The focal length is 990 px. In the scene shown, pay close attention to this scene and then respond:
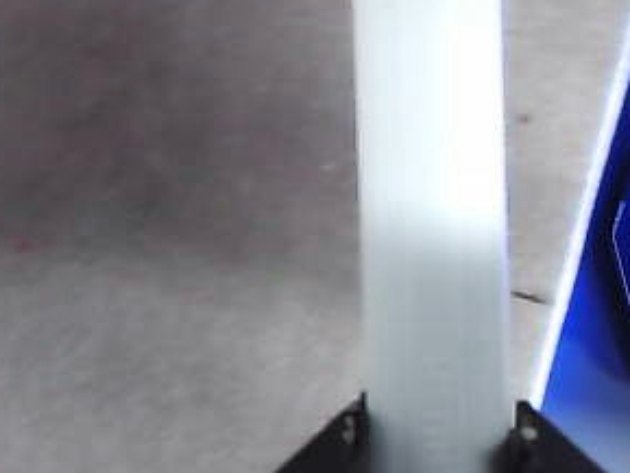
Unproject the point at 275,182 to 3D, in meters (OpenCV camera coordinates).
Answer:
(-0.010, -0.015, 0.266)

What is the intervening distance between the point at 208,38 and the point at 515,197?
0.091 meters

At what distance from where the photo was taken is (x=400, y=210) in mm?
114

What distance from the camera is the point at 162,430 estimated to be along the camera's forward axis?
27.9 centimetres

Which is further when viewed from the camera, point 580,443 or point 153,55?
point 580,443

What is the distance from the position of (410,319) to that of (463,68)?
3.0cm

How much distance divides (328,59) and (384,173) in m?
0.151

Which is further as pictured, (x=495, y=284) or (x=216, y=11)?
(x=216, y=11)

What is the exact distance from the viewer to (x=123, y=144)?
27.5cm

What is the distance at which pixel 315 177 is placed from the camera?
0.264 m

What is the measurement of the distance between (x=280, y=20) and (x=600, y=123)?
88 mm

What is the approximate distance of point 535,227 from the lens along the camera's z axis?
0.824 feet

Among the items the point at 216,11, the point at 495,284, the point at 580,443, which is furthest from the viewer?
the point at 580,443

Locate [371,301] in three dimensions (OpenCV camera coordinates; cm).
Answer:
(0.7, 0.8, 11.7)

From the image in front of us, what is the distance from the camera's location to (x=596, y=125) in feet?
0.806

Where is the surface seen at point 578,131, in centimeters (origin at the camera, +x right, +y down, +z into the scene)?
(6.7, -2.7, 24.7)

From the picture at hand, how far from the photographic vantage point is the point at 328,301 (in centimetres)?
26.6

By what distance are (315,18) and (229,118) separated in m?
0.035

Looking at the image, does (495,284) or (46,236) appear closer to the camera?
(495,284)

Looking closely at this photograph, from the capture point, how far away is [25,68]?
0.917 ft

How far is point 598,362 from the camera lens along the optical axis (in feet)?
3.175

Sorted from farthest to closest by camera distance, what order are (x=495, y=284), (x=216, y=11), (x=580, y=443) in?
1. (x=580, y=443)
2. (x=216, y=11)
3. (x=495, y=284)
